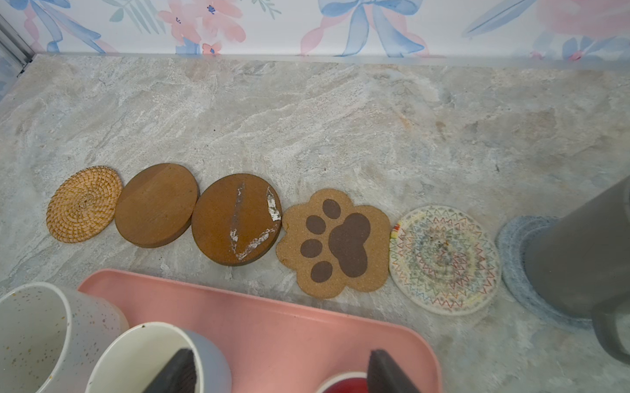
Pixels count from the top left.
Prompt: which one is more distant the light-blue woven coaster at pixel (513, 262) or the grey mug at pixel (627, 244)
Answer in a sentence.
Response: Given the light-blue woven coaster at pixel (513, 262) and the grey mug at pixel (627, 244), the farther one from the lens is the light-blue woven coaster.

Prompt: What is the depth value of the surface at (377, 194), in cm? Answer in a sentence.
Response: Measured from the camera, the surface at (377, 194) is 36.4 cm away.

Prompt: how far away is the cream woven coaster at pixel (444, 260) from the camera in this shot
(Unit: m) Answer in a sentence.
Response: The depth of the cream woven coaster at pixel (444, 260) is 0.318 m.

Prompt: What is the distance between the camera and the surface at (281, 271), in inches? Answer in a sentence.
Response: Relative to the camera, the surface at (281, 271) sits at a depth of 12.8 in.

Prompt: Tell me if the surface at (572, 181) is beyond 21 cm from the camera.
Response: yes

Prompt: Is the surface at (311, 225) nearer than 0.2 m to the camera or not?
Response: no

